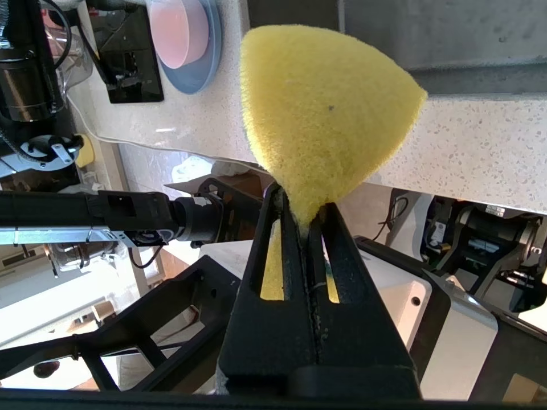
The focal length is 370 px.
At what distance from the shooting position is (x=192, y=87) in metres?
0.637

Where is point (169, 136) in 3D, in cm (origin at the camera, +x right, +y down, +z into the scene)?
(-23.3, -15.2, 80.9)

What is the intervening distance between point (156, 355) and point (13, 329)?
354.0 cm

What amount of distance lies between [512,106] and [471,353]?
270 millimetres

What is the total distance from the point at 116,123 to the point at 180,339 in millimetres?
833

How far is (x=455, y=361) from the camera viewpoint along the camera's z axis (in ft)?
1.395

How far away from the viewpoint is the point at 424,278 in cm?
48.0

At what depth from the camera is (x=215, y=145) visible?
2.233 ft

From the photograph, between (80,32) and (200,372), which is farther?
(80,32)

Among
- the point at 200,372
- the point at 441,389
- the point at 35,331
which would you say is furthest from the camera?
the point at 35,331

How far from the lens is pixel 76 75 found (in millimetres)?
1035

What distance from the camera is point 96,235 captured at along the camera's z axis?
0.542 metres

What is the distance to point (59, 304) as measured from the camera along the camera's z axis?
3253 mm

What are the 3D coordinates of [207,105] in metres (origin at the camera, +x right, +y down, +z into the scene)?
(-0.120, -0.180, 0.661)

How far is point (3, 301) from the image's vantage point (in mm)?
3015

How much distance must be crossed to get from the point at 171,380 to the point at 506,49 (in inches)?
21.39

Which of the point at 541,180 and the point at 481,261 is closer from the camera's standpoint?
the point at 541,180

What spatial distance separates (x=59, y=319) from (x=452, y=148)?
12.344 ft

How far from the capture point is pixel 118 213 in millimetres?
563

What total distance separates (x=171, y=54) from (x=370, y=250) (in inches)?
17.33

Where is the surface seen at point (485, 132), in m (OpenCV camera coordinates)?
(0.195, -0.067, 0.341)

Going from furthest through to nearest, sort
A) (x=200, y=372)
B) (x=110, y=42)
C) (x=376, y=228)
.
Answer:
1. (x=376, y=228)
2. (x=110, y=42)
3. (x=200, y=372)

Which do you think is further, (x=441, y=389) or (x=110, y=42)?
(x=110, y=42)
